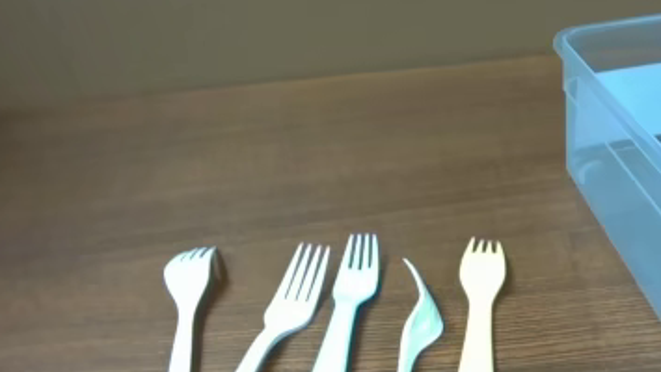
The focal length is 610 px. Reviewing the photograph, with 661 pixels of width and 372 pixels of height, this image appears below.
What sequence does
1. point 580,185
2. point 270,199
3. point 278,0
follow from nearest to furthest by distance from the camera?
point 580,185, point 270,199, point 278,0

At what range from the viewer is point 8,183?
21.47 inches

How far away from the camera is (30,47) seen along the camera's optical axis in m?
0.65

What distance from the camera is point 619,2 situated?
551mm

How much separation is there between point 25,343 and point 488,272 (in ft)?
0.88

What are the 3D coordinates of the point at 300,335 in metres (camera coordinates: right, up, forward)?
(-0.015, -0.082, 0.334)

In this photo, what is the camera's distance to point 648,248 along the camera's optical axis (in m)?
0.29

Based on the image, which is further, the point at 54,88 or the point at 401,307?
the point at 54,88

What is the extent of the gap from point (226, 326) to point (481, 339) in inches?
5.66

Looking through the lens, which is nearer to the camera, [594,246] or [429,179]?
[594,246]

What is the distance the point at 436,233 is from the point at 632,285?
4.88 inches

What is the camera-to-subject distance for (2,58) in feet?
2.15

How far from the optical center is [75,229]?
466mm

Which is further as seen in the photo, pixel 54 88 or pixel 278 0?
pixel 54 88

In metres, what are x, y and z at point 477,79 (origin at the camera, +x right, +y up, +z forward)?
(0.141, 0.102, 0.566)

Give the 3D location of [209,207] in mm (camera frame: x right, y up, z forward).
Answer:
(-85, -16, 458)

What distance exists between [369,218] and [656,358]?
0.660ft

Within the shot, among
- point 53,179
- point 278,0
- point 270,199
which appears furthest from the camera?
point 278,0

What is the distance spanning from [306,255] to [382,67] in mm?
289

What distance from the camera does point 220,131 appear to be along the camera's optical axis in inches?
22.10

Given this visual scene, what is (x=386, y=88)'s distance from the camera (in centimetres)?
57.8

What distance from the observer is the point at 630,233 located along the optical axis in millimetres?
311

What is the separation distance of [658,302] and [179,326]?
258mm
